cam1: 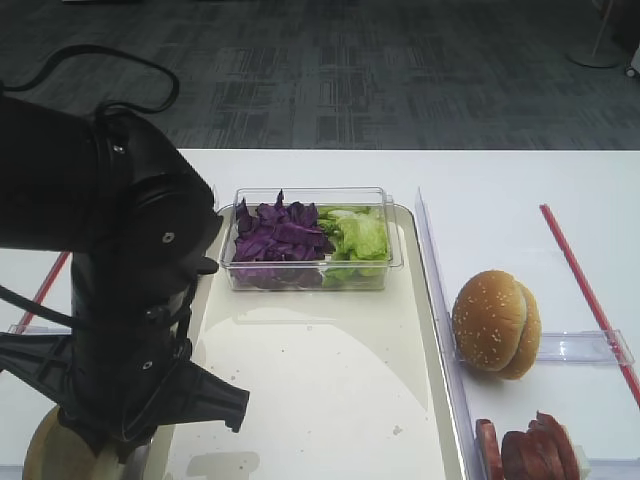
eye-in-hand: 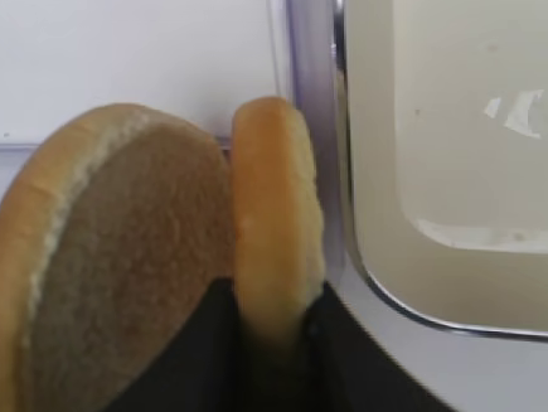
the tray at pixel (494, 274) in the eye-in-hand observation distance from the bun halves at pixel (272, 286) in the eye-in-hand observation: 96 mm
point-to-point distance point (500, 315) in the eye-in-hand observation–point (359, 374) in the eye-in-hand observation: 92 mm
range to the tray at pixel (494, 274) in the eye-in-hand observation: 171 mm
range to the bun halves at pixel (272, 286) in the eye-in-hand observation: 97 mm
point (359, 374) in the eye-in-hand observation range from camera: 82 mm
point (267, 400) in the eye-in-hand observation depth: 103 mm
